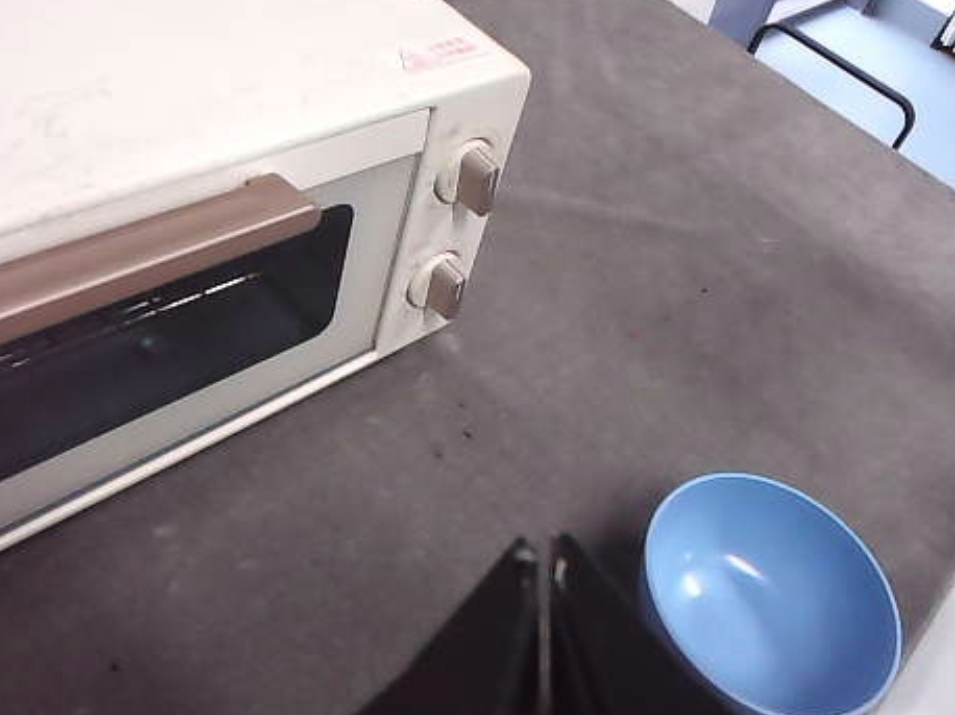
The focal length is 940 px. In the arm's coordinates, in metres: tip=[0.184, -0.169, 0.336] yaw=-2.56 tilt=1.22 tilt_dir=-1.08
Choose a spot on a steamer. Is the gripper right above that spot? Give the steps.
Steamer: pixel (134, 190)
Where the gripper would land: below the image
Error right in the image ≈ -0.119 m
Error up in the image ≈ 0.193 m
Image right, in the arm's axes = (cos(yaw), sin(yaw)) = (cos(-2.56), sin(-2.56)) = (-0.836, -0.549)
Image up, in the arm's axes = (-sin(yaw), cos(yaw)) = (0.549, -0.836)
Move = error right · image right + error up · image up = -0.119 · (-0.836, -0.549) + 0.193 · (0.549, -0.836) = (0.205, -0.096) m
Target = tip + move = (0.184, -0.169) + (0.205, -0.096) = (0.389, -0.265) m
Length of the move = √(0.205² + (-0.096)²) = 0.226 m
Lined up (within 0.02 m)? 0.226 ≥ 0.02, so no
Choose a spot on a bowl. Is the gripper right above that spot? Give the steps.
Bowl: pixel (774, 599)
Where the gripper would land: below the image
Error right in the image ≈ 0.200 m
Error up in the image ≈ 0.215 m
Image right, in the arm's axes = (cos(yaw), sin(yaw)) = (cos(-2.56), sin(-2.56)) = (-0.836, -0.549)
Image up, in the arm's axes = (-sin(yaw), cos(yaw)) = (0.549, -0.836)
Move = error right · image right + error up · image up = 0.200 · (-0.836, -0.549) + 0.215 · (0.549, -0.836) = (-0.049, -0.290) m
Target = tip + move = (0.184, -0.169) + (-0.049, -0.290) = (0.135, -0.459) m
Length of the move = √((-0.049)² + (-0.290)²) = 0.294 m
Lined up (within 0.02 m)? 0.294 ≥ 0.02, so no
